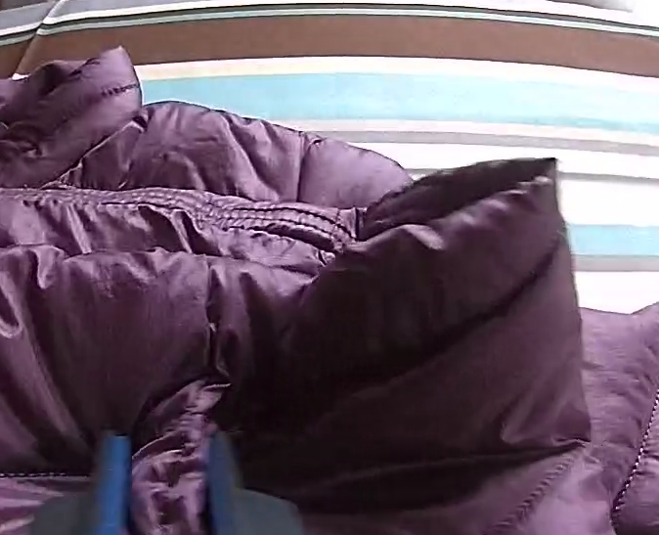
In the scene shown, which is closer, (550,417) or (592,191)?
(550,417)

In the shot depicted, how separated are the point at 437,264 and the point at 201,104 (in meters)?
0.209

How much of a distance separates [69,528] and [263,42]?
0.299 metres

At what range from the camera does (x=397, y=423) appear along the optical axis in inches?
4.66

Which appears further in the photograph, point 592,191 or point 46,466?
point 592,191

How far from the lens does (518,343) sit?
0.374ft

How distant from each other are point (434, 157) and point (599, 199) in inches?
3.09

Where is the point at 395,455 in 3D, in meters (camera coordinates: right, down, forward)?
(0.015, 0.038, 0.121)

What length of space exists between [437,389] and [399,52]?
0.252m

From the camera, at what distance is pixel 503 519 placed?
0.114m

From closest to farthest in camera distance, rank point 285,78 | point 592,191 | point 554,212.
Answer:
point 554,212 < point 592,191 < point 285,78

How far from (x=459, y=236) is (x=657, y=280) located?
0.151 meters

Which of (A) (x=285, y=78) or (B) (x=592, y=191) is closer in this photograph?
(B) (x=592, y=191)

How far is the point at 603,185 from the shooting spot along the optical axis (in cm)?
25.4

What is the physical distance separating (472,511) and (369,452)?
0.026 m

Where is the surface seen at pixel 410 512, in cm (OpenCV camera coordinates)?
(1.9, 5.0, 11.9)

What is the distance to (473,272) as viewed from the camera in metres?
0.111

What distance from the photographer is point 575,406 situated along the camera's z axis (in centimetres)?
12.2

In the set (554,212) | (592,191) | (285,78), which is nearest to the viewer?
(554,212)

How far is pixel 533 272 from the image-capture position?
113mm

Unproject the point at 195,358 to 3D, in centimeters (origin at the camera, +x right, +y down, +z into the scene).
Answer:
(-2.9, 2.0, 12.9)

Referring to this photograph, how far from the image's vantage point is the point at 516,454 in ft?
0.391

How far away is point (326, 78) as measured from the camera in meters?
0.302
